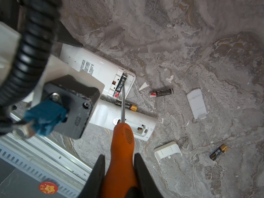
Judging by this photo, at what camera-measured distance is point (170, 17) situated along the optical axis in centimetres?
17.8

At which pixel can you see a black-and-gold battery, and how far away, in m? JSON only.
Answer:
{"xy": [218, 153], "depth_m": 0.285}

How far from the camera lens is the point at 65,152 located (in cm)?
24.7

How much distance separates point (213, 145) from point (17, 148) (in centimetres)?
45.5

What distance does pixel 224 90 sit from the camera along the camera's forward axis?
0.769 feet

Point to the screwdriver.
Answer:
[121,135]

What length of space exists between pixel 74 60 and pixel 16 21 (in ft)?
0.30

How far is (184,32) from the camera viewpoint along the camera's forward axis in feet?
0.62

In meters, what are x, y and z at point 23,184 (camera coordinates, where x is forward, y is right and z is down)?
(0.266, -0.296, 0.220)

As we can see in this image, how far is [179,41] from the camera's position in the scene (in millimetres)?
192

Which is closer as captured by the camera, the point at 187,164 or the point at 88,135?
the point at 88,135

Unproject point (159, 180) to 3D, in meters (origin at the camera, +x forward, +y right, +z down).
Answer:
(0.312, 0.072, 0.206)

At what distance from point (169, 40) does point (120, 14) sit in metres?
0.09

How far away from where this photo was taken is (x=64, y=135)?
6.9cm

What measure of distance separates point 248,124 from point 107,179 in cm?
33.0

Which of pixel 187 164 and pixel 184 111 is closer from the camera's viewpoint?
pixel 184 111

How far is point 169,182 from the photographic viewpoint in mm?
317

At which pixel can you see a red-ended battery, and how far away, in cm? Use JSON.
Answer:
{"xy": [161, 92], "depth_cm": 21.6}

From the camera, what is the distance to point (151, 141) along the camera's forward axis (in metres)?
0.26

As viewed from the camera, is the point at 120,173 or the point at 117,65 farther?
the point at 117,65
